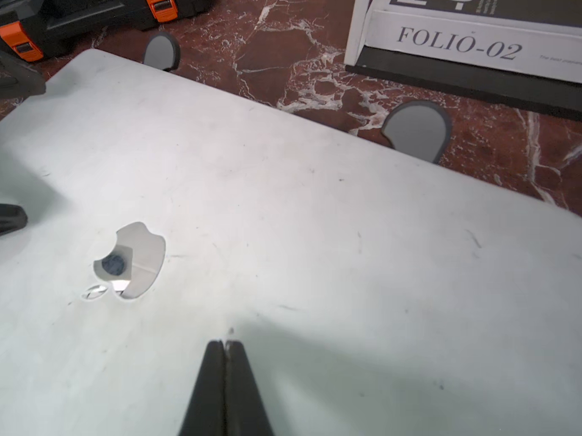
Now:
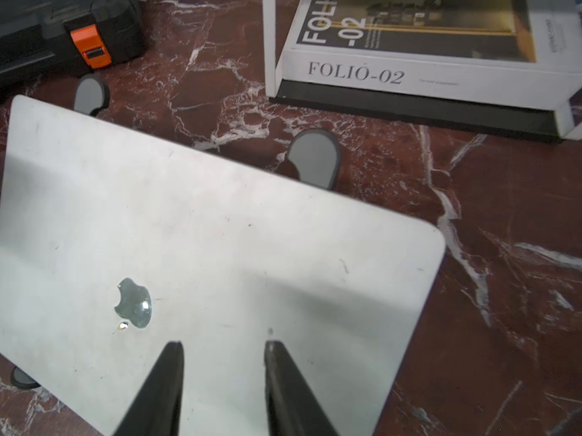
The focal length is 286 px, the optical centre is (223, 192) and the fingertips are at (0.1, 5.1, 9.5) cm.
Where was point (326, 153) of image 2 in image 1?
[433, 127]
